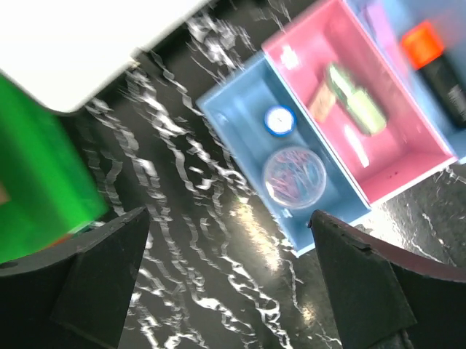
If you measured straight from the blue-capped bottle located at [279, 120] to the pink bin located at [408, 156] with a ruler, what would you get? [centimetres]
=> 14.2
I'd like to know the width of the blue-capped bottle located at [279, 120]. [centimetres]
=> 2.8
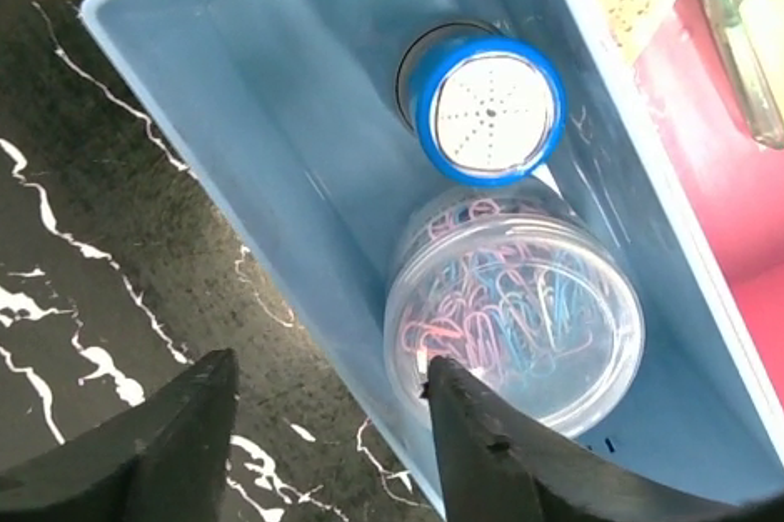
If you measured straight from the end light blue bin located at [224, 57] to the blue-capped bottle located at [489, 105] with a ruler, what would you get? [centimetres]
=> 8.2
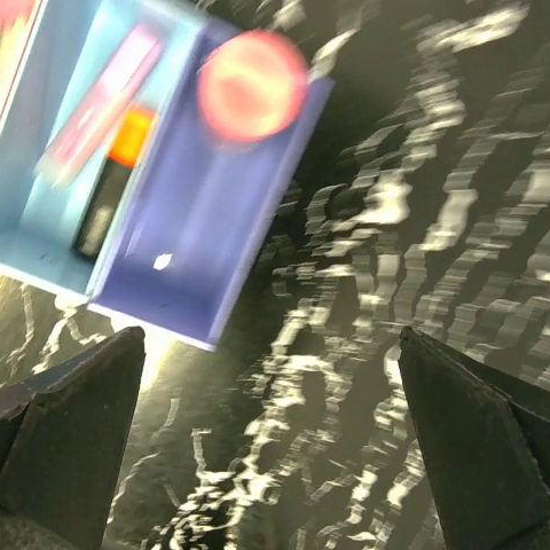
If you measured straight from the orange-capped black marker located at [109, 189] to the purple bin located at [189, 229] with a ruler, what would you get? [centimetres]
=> 6.1
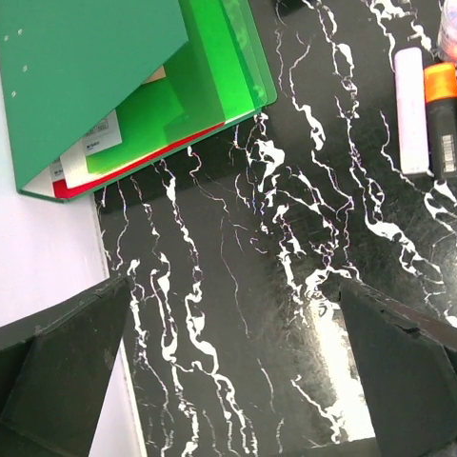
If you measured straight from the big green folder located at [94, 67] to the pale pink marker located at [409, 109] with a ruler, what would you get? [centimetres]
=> 30.0
